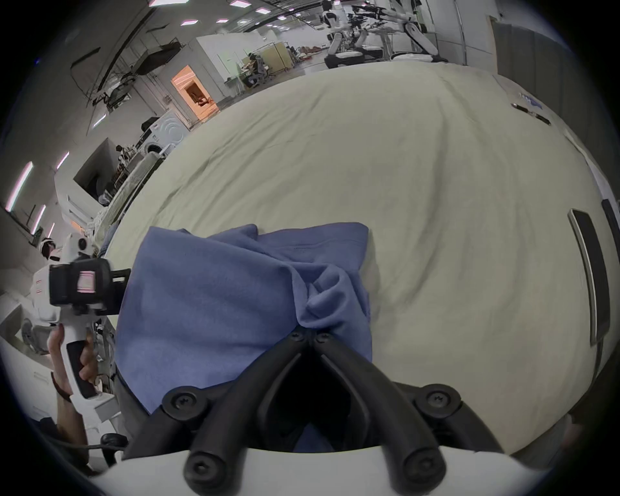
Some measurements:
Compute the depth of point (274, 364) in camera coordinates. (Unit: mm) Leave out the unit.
67
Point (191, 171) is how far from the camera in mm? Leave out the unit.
354
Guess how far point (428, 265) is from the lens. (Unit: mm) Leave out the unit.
103
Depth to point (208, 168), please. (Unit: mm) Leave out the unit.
310
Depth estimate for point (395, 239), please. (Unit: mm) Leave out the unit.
120
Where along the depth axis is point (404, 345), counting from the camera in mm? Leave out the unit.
87
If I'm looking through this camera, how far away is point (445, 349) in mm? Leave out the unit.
76
